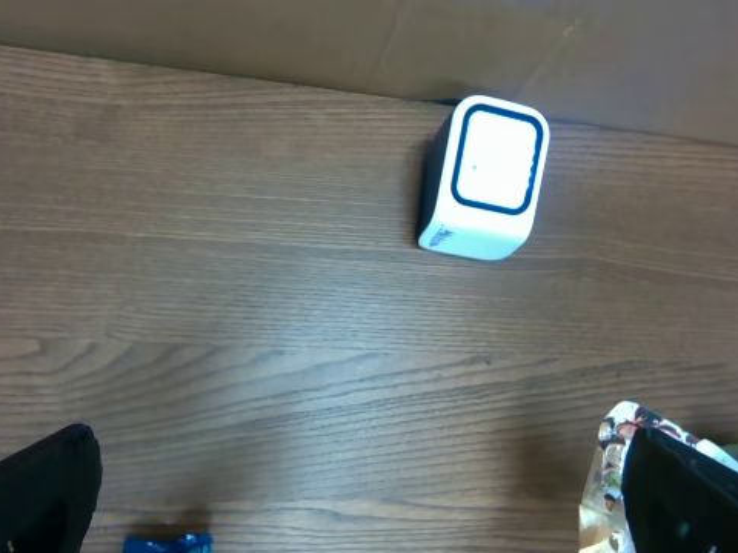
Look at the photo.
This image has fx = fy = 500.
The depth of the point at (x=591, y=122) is 0.554 m.
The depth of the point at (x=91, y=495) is 0.087 m.
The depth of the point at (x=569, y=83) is 0.492 m.
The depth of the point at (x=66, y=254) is 0.396 m.
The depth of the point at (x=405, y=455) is 0.421 m.
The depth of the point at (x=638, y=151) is 0.561 m.
